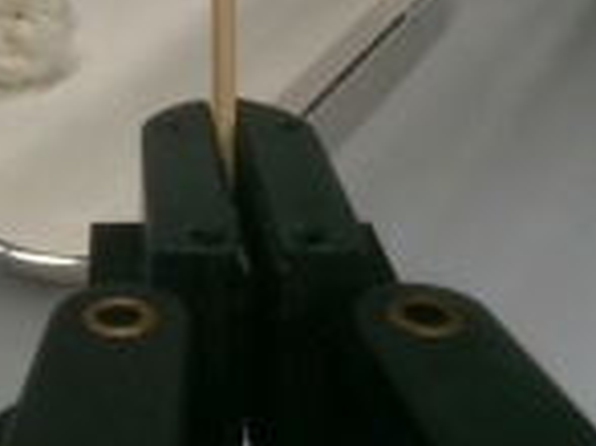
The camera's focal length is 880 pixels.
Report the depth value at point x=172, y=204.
The depth is 8.4cm.
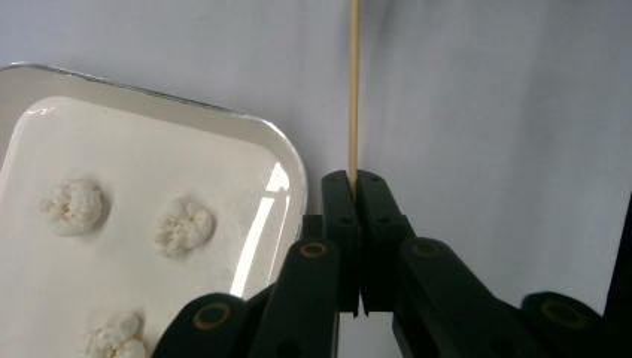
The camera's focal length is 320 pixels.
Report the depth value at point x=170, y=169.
The depth is 14.0cm.
